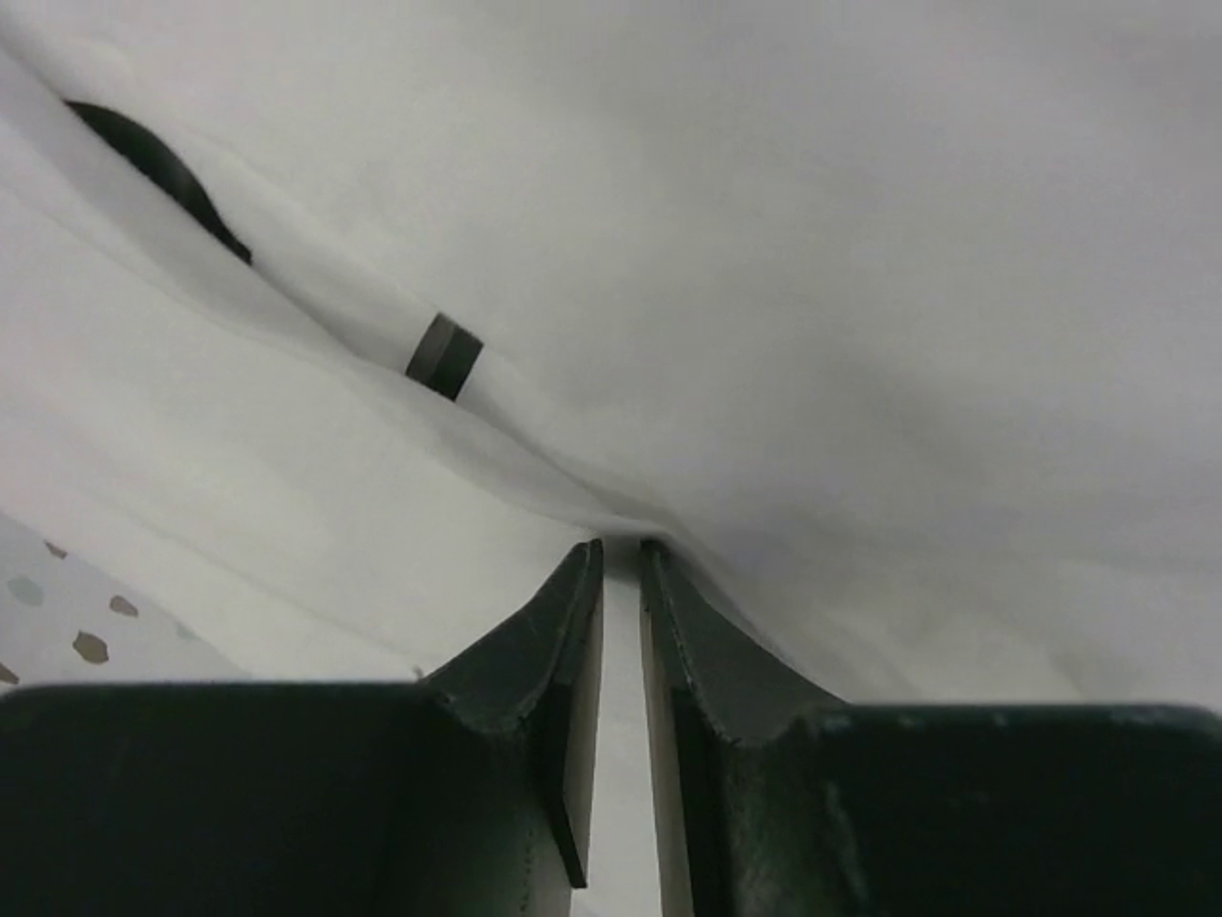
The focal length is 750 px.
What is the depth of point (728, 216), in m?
0.116
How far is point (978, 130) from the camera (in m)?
0.100
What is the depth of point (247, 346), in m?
0.154
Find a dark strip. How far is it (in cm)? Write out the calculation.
Position in the image: (443, 362)
Edge pixels: (421, 344), (470, 369)
Apparent size = sqrt((470 - 421)^2 + (369 - 344)^2) = 55 px
True size: about 1.1 cm
Distance = focal length * true size / apparent size = 750 * 1.1 / 55 = 15.0 cm
